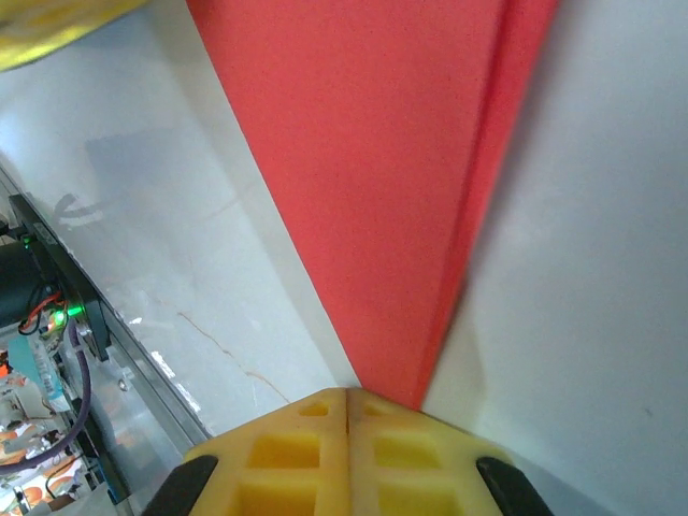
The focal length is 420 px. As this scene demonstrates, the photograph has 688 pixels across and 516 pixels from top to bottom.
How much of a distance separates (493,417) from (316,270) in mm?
42

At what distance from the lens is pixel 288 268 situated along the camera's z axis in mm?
96

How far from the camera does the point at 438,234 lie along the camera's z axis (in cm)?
6.2

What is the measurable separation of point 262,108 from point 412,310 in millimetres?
48

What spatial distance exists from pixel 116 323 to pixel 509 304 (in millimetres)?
281

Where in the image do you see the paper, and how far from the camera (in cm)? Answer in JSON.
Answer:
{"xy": [387, 183], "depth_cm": 6.6}

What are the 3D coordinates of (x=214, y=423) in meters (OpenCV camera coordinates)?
(-0.057, 0.073, 0.186)

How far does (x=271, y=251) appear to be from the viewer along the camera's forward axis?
0.324 ft

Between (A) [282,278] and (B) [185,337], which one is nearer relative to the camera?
(A) [282,278]

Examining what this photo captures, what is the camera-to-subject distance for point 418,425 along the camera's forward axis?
7.4 centimetres

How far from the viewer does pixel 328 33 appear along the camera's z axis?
2.48 inches

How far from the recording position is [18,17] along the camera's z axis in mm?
61

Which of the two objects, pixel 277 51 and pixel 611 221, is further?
pixel 277 51

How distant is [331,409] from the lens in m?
0.080

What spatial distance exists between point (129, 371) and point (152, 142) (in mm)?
226

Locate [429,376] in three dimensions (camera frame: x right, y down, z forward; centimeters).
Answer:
(1.5, 2.1, 7.5)

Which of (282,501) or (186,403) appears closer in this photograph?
(282,501)

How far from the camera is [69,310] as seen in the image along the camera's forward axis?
1.134 ft
